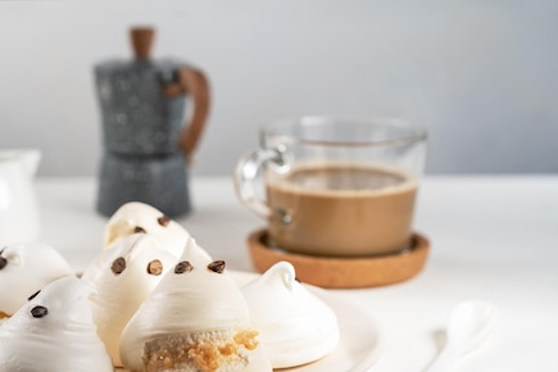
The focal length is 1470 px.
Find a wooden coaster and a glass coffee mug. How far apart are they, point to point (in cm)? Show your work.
Wooden coaster: pixel (343, 266), depth ≈ 83.0 cm
Glass coffee mug: pixel (335, 184), depth ≈ 84.3 cm
Difference in the image plane ≈ 4.7 cm
Depth difference = 84.3 - 83.0 = 1.3 cm
Straight-line distance = sqrt(difference in the image plane^2 + depth difference^2) = sqrt(4.7^2 + 1.3^2) = 4.9 cm
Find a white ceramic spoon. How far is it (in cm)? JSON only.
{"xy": [453, 349], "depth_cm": 71.7}
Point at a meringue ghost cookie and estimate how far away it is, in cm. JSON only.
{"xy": [195, 338], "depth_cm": 63.0}
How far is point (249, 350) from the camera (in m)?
0.63
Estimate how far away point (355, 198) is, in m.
0.83
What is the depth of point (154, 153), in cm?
101.1
